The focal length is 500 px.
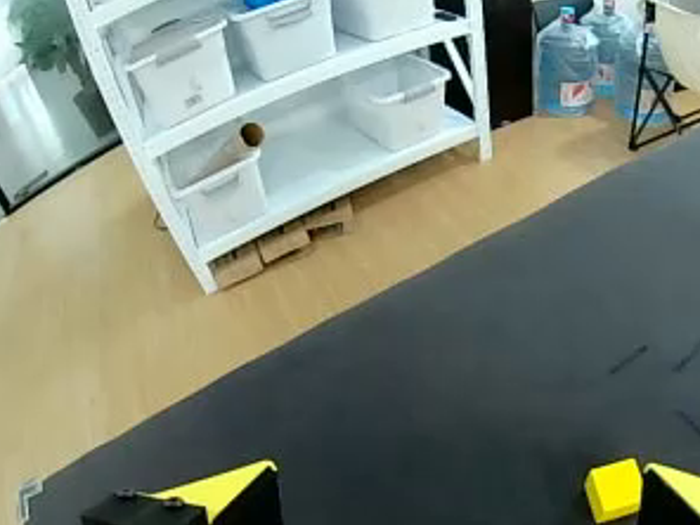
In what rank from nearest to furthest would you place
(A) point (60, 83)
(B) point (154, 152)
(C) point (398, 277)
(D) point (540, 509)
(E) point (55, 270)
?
(D) point (540, 509) → (B) point (154, 152) → (C) point (398, 277) → (E) point (55, 270) → (A) point (60, 83)

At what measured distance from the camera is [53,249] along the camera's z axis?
2.104 m

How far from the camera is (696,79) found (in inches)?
50.87

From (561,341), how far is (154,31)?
59.26 inches

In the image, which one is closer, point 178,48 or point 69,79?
point 178,48

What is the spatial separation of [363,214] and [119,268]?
99.9 cm

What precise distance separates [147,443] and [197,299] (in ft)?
4.179

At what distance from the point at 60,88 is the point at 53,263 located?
3.415ft

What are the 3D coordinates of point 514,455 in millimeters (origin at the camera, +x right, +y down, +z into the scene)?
(108, 132, 308)

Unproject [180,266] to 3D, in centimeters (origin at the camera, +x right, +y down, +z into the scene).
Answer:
(-62.3, 0.7, 175.6)

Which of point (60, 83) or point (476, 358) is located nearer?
point (476, 358)

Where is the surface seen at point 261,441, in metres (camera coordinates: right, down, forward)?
(-0.073, 0.135, 0.364)

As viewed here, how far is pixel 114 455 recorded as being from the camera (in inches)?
15.07

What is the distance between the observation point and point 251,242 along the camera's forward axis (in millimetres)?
1671

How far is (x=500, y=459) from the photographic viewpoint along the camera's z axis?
1.013 ft

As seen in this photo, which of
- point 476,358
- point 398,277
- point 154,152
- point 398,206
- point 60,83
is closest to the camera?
point 476,358

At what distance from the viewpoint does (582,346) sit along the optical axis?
35.4 cm

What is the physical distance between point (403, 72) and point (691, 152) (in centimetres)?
133.7

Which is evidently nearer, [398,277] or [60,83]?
[398,277]

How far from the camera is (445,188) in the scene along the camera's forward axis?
68.02 inches

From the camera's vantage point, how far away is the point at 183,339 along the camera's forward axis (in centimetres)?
149.8

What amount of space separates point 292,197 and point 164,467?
1.288 metres

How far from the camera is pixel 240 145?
139.7cm
